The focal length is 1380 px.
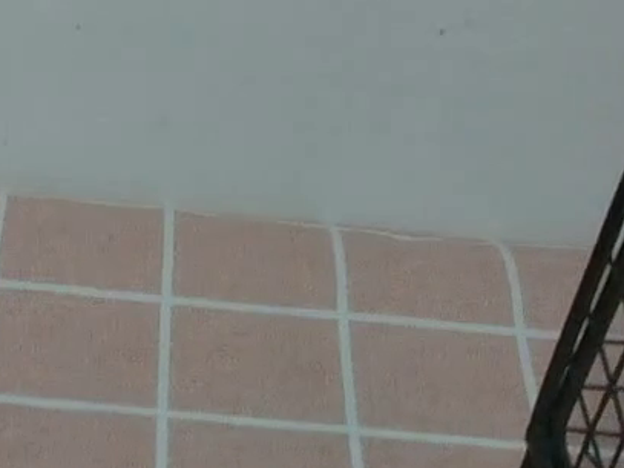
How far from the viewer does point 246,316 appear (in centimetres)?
38.2

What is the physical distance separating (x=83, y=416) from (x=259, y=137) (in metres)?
0.10

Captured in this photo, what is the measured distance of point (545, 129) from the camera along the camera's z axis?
0.40 metres

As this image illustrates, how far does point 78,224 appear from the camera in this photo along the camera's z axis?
15.66 inches

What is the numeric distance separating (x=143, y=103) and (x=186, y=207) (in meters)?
0.04

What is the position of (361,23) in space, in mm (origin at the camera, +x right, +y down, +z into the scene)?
(12, -54, 369)

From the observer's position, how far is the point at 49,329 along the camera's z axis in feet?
1.19

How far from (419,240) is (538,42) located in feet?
0.25

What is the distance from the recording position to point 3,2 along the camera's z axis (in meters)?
0.36

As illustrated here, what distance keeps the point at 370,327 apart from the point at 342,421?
0.04m

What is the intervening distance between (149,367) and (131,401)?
14 mm

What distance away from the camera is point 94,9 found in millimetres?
359

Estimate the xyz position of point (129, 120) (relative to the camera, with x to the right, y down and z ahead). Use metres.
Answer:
(-0.051, -0.032, 0.385)

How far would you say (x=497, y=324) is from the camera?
40.3 centimetres

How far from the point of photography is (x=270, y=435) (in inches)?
13.69

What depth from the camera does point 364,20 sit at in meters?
0.37

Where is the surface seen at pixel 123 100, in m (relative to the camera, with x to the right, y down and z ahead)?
(-0.052, -0.037, 0.380)

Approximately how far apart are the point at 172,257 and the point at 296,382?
0.187 feet
